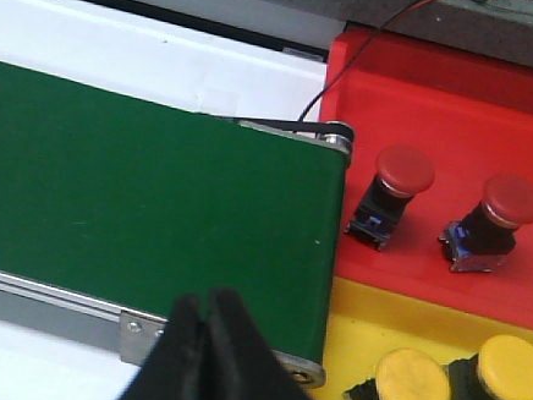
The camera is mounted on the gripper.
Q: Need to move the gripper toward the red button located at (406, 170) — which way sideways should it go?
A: right
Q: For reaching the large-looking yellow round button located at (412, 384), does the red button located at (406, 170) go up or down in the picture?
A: down
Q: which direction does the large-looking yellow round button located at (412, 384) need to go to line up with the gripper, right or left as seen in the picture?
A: left
